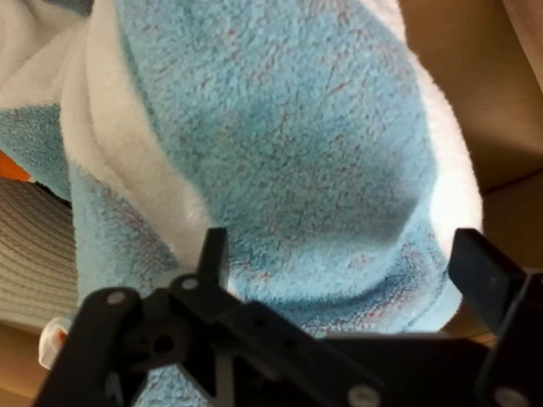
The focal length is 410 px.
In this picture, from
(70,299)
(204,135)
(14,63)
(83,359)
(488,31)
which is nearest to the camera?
(83,359)

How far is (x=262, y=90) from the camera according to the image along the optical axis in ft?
0.484

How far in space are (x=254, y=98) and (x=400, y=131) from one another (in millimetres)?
56

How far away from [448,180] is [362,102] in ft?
0.174

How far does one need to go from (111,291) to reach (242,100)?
7.9 centimetres

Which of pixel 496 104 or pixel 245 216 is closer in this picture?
pixel 245 216

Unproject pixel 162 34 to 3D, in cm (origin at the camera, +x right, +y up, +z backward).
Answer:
(-3.8, 6.0, -14.6)

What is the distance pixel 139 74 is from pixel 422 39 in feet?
1.259

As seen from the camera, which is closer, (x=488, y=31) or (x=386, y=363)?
(x=386, y=363)

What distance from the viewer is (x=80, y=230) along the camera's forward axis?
0.565 ft

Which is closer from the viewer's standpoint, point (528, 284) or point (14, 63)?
point (528, 284)

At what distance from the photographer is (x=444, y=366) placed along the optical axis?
0.290ft

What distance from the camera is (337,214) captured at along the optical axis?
0.163 meters

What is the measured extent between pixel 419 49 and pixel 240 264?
38.4 cm

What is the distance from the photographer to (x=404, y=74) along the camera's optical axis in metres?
0.153

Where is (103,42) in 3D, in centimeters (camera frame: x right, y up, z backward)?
(-6.4, 6.2, -15.8)

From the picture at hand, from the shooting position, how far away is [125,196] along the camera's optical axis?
16.5cm

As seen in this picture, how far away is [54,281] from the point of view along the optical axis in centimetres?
36.4

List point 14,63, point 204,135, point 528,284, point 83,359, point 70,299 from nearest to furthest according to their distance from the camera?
point 83,359 → point 528,284 → point 204,135 → point 14,63 → point 70,299

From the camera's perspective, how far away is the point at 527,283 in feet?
0.393

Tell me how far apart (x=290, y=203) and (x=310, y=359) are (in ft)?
0.287

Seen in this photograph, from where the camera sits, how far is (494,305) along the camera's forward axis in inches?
5.26

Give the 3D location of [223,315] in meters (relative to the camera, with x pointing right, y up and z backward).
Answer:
(-0.011, -0.026, -0.095)
